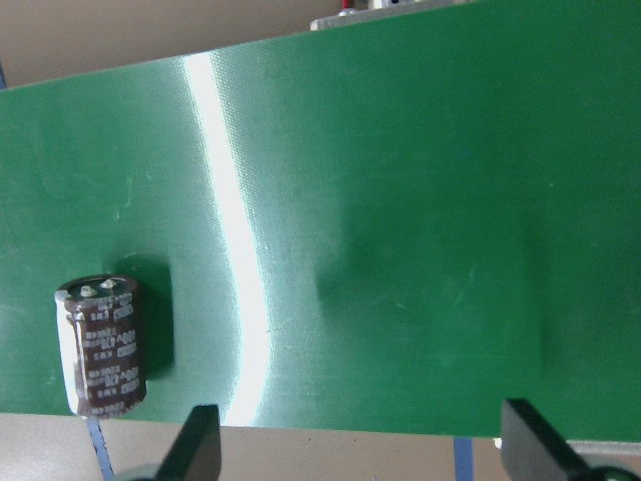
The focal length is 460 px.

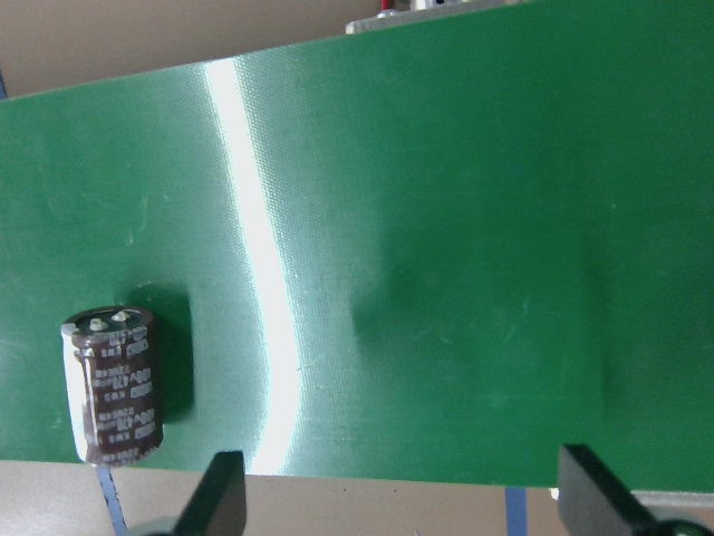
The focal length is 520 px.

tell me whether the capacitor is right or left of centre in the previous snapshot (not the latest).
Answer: Left.
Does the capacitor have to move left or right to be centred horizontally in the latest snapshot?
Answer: Right.
